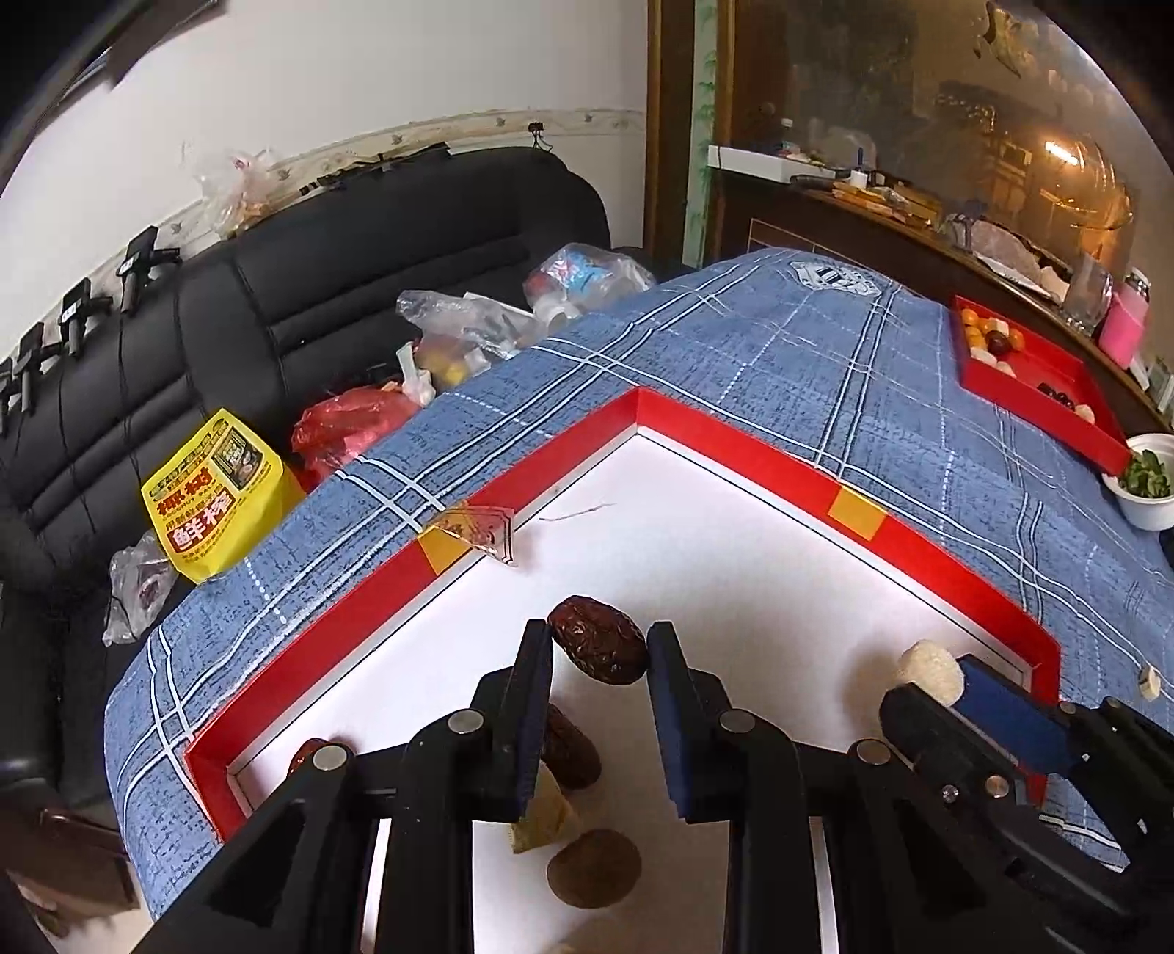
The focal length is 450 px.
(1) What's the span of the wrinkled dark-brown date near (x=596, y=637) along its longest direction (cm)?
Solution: close to 2.9 centimeters
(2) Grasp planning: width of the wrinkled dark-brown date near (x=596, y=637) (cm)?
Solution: 1.9 centimeters
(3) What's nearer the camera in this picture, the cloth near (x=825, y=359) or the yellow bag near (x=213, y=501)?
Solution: The cloth sits closer.
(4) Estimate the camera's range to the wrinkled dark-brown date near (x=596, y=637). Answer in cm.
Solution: Looks like 11.4 centimeters.
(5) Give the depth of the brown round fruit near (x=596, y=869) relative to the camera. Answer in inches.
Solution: Its depth is about 3.6 inches.
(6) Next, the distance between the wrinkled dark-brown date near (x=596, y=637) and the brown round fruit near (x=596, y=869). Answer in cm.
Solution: Close to 6.4 centimeters.
